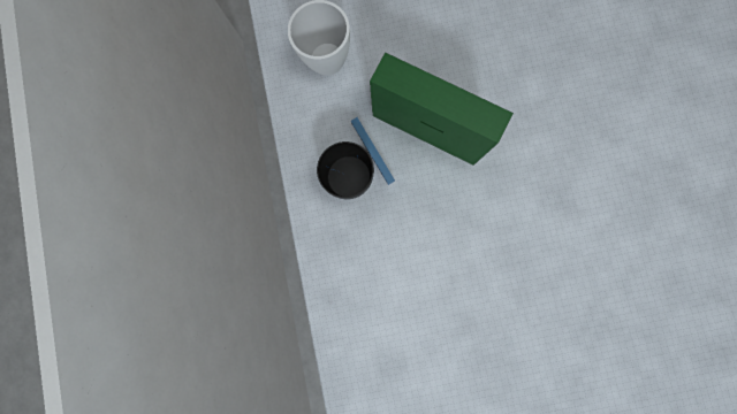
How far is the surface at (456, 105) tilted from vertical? 90 deg
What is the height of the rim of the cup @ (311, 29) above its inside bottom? 9 centimetres
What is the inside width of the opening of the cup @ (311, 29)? 8 centimetres
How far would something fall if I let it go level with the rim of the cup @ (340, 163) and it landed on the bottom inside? 6 centimetres
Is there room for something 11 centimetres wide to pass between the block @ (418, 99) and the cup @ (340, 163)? no
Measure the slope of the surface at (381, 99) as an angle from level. 90 deg
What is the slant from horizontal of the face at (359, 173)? 0 deg
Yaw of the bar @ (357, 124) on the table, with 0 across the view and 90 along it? 60 deg
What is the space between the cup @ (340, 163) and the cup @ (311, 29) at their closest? 12 centimetres
